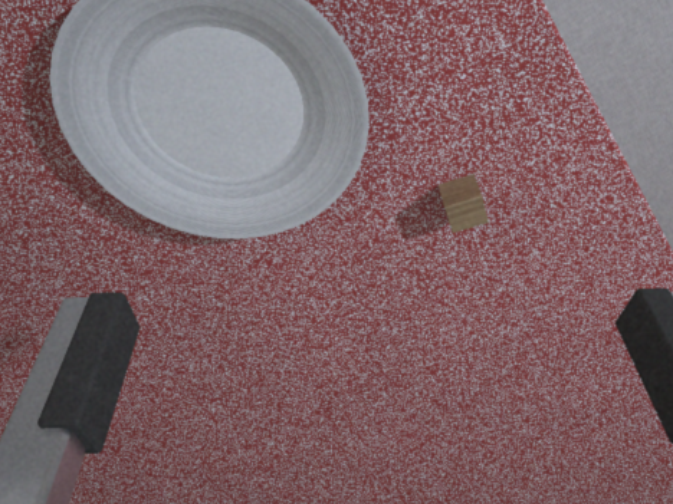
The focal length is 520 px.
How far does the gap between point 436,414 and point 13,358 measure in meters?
0.413

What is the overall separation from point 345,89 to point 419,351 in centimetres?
27.7

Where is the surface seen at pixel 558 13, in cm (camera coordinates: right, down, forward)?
(48.4, -52.0, 111.6)

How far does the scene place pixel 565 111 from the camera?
0.306 meters

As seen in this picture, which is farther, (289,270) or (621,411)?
(621,411)

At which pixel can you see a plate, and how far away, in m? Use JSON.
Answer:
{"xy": [210, 101], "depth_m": 0.293}

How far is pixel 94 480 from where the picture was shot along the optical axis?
651mm

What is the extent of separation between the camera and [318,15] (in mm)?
244

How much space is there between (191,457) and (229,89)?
47.8cm

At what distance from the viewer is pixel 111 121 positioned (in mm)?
294

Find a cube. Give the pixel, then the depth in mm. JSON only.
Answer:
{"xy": [463, 203], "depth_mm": 323}

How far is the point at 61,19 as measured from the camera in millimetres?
265

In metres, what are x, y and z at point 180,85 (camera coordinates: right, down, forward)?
(-0.086, -0.092, 0.286)

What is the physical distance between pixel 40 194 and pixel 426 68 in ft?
0.843

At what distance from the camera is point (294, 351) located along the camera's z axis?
0.470m

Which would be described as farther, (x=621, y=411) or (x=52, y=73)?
(x=621, y=411)

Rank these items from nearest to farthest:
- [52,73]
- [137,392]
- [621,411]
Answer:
[52,73], [137,392], [621,411]

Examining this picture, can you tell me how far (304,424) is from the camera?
1.856ft

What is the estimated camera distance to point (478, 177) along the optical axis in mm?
339
